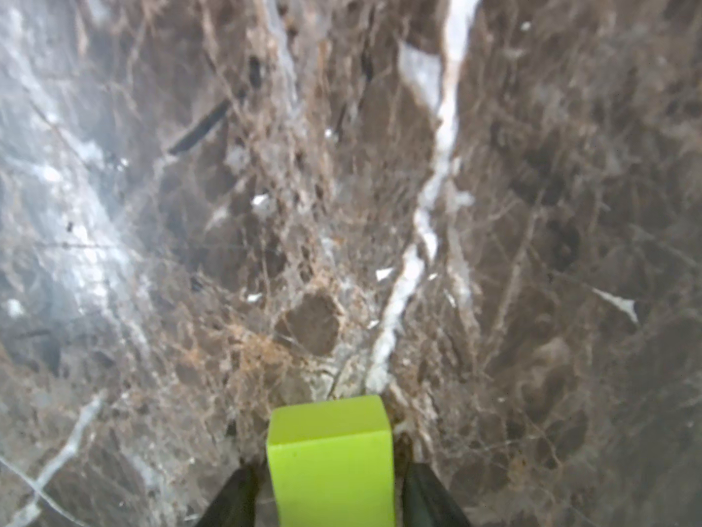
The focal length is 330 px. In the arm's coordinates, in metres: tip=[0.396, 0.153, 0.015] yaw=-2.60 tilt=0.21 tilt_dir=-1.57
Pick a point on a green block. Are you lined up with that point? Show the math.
Green block: pixel (331, 438)
Spot straight below the gripper: (333, 483)
Error right in the picture ~ -0.002 m
Error up in the picture ~ 0.022 m
Picture right, in the arm's axes = (cos(yaw), sin(yaw)) = (cos(-2.60), sin(-2.60)) = (-0.857, -0.516)
Picture up, in the arm's axes = (-sin(yaw), cos(yaw)) = (0.516, -0.857)
Move = error right * picture right + error up * picture up = -0.002 * (-0.857, -0.516) + 0.022 * (0.516, -0.857) = (0.013, -0.018) m
Target = tip + move = (0.396, 0.153) + (0.013, -0.018) = (0.409, 0.135) m
Distance to move = sqrt(0.013**2 + (-0.018)**2) = 0.022 m
Lined up (within 0.02 m)? 0.022 >= 0.02, so no
